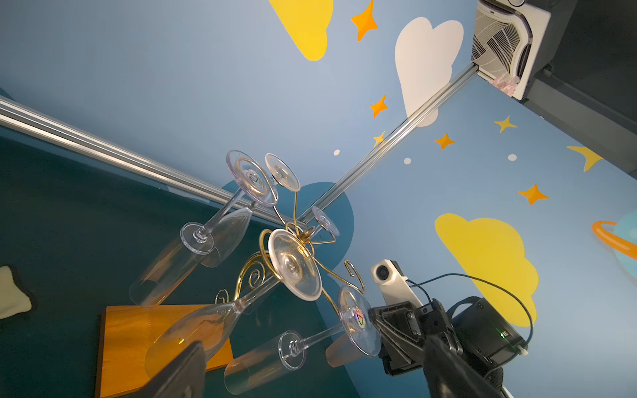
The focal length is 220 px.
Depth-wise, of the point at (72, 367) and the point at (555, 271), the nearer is the point at (72, 367).
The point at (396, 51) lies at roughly 590 mm from the camera.
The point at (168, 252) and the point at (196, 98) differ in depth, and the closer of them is the point at (168, 252).
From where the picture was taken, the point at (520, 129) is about 673 mm away.
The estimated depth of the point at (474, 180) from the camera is 708 mm.
